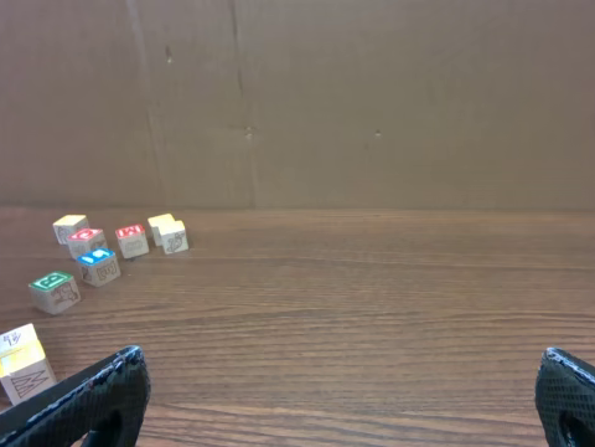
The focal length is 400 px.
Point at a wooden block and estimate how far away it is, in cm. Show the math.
Pixel: (55, 289)
Endpoints: (46, 275), (63, 310)
Apparent span = √((63 - 46)² + (310 - 275)²) = 39 px
True span ≈ 3.9 cm
Distance from the camera = focal length × true span / apparent span = 400 × 3.9 / 39 = 40.0 cm
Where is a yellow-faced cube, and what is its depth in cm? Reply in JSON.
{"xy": [72, 222], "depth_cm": 52.8}
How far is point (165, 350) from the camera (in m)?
0.360
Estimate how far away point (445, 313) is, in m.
0.398
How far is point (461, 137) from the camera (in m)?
0.572
